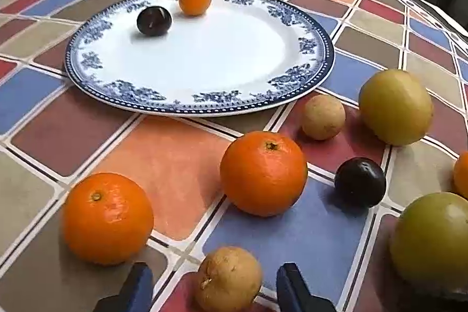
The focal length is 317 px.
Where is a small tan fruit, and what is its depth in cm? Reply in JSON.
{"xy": [228, 281], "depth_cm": 11.1}
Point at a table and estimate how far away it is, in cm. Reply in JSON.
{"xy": [167, 160], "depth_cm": 17.0}
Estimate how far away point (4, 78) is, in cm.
22.1
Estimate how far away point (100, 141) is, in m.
0.177
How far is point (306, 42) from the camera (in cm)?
23.3
